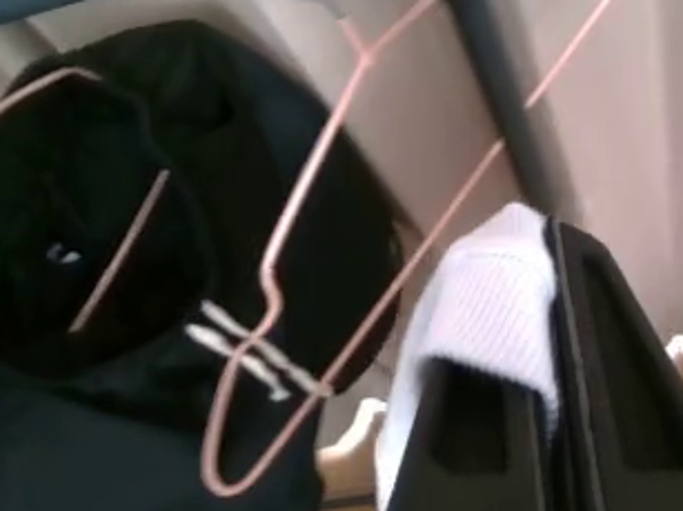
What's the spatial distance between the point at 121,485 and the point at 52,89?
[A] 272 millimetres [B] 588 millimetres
A

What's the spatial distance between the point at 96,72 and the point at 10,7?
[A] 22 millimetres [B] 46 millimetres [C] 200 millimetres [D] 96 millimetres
C

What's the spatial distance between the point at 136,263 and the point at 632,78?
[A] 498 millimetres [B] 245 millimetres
A

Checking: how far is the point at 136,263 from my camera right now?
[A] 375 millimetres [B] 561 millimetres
B

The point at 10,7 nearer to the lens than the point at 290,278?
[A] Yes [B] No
A

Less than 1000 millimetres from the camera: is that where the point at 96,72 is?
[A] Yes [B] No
A

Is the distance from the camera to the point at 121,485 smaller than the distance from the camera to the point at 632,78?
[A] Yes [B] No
A

